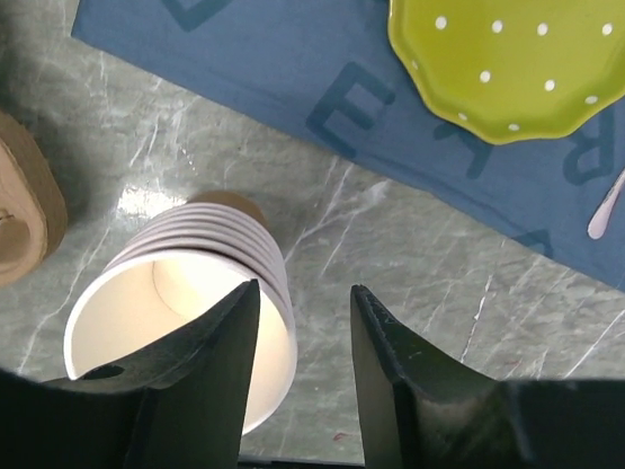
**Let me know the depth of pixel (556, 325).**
38.3 centimetres

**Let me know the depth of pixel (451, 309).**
37.0 centimetres

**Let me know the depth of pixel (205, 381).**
8.3 centimetres

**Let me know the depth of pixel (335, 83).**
29.9 centimetres

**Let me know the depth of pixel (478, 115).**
30.5 centimetres

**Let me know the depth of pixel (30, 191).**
24.5 centimetres

